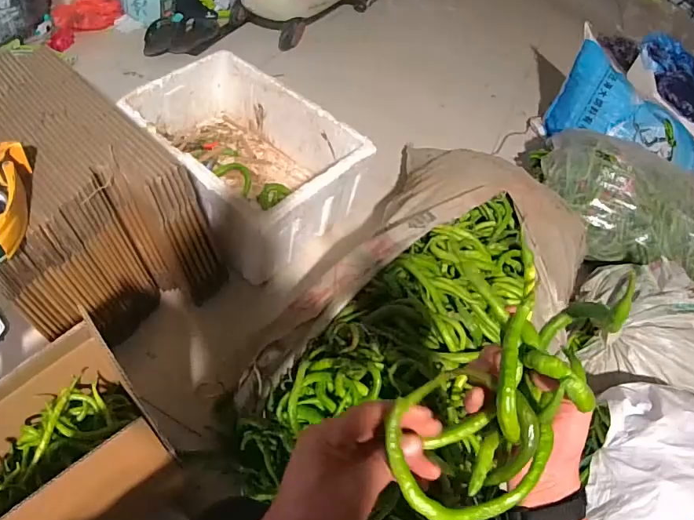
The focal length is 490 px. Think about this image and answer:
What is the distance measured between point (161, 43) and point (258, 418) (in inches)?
52.55

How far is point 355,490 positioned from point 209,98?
1.182m

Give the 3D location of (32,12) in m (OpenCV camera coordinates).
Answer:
(-1.224, -1.020, 1.426)

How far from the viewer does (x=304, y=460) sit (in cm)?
30.1

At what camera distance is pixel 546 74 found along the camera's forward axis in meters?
1.918

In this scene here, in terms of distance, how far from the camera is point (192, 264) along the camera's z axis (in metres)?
0.837

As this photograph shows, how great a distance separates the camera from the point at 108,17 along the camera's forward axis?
1.498 meters

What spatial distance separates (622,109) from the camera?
140.2 cm

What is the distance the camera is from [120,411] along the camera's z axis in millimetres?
599

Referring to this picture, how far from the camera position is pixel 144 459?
46.8cm

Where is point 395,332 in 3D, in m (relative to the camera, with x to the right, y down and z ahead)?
(0.080, 0.119, 0.787)

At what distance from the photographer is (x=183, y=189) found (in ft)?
2.249

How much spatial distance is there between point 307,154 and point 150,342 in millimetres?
589

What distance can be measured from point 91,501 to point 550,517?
0.474 meters

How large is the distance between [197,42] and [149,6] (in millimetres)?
289

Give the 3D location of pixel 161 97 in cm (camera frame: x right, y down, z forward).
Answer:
(-44.7, -40.7, 107.3)

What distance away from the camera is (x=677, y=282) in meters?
0.962
